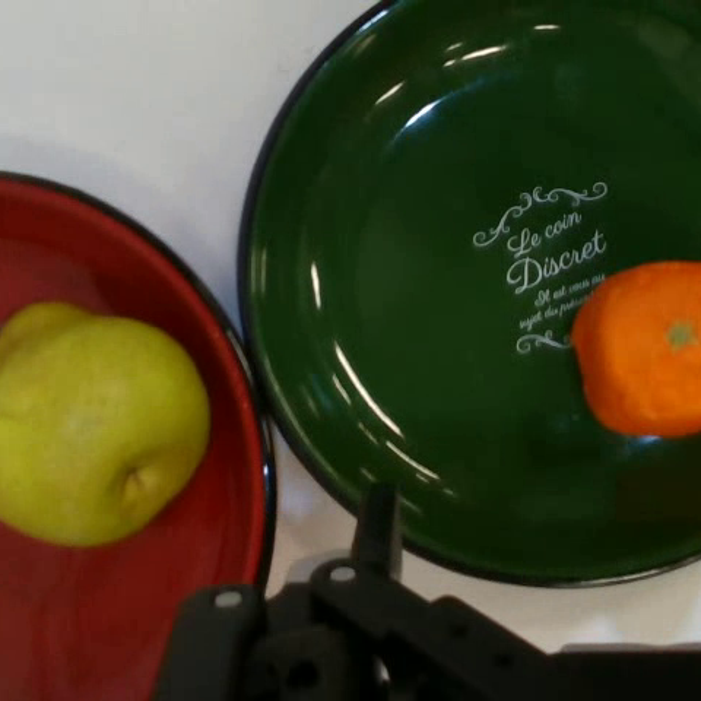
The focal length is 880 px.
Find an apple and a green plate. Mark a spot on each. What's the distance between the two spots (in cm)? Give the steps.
Apple: pixel (85, 421), depth ≈ 28.3 cm
Green plate: pixel (400, 292), depth ≈ 34.3 cm
Gap in the image plane ≈ 10.8 cm
Depth gap = 34.3 − 28.3 = 6.0 cm
Distance = √(gap in the image plane² + depth gap²) = √(10.8² + 6.0²) = 12.4 cm
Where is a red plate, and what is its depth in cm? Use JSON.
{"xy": [50, 643], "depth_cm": 34.1}
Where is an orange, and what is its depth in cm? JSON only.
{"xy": [673, 348], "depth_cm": 28.3}
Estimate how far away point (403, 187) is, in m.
0.35
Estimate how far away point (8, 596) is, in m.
0.34
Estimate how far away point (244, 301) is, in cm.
32.2
